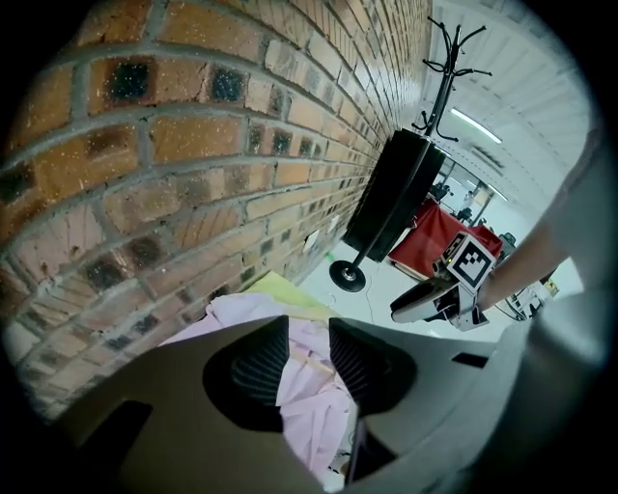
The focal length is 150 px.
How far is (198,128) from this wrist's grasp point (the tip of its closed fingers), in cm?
23.6

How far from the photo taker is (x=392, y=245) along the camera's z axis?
143.2 cm

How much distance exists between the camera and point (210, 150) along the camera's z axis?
153 millimetres

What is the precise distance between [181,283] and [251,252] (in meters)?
0.185

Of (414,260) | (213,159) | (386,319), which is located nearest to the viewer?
(213,159)

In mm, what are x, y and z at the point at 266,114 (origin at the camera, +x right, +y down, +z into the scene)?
(-68, -202, 182)

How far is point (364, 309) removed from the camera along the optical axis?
42.62 inches

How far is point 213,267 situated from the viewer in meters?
0.279

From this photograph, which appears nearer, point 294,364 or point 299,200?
point 294,364

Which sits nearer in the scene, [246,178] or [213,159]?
[213,159]

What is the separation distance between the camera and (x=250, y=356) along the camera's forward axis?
6.2 cm

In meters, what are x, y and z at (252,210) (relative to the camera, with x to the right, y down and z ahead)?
(-0.122, -0.066, 0.293)

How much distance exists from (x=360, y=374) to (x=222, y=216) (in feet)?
0.910

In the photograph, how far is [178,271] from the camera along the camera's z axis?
20.1cm

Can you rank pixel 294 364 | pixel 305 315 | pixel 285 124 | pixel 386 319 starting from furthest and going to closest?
pixel 386 319
pixel 305 315
pixel 294 364
pixel 285 124

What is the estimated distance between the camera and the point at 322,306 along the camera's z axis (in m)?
0.489

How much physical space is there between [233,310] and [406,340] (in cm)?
39.5

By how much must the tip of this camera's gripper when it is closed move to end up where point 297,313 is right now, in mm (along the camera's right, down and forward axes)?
(-46, 161, 306)

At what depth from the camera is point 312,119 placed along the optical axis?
0.266 m

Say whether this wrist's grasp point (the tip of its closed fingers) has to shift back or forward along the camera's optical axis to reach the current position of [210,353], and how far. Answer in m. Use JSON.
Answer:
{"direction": "back", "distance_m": 0.061}

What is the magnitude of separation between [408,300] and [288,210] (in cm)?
38.1

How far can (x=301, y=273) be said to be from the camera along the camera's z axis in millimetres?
958

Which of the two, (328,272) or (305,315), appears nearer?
(305,315)

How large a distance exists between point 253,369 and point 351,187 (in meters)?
0.974

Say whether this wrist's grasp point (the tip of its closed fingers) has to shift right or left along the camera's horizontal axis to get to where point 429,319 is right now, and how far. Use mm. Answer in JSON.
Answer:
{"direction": "right", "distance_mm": 217}

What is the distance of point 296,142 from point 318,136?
8.5 centimetres

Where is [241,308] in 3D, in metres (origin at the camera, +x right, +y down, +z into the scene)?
(-0.184, 0.178, 0.353)
